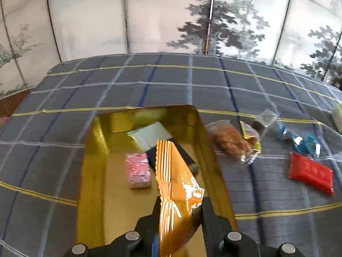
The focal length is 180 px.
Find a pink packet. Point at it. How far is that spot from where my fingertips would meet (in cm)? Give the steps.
Where the fingertips would meet: at (182, 200), depth: about 13.1 cm
Pink packet: at (138, 170), depth: about 25.0 cm
Forward = object depth - fingertip depth = 25.0 - 13.1 = 11.9 cm
Right of the fingertips: about -6.3 cm
Down from the fingertips: about -1.1 cm
Distance = sqrt(forward^2 + right^2 + down^2) = sqrt(11.9^2 + (-6.3)^2 + (-1.1)^2) = 13.5 cm
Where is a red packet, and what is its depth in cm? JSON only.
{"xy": [310, 172], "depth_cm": 27.4}
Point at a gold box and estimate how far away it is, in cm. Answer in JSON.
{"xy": [92, 174], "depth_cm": 24.8}
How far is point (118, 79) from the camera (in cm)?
45.8
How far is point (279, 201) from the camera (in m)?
0.251
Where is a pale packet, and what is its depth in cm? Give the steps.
Pixel: (149, 134)
Edge pixels: (134, 143), (164, 127)
Size in the image = sqrt((164 - 134)^2 + (143 - 127)^2) = 34 px
True size: about 5.7 cm
Distance from the camera = focal length * true size / size in the image = 180 * 5.7 / 34 = 30.2 cm
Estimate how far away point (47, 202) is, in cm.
22.8
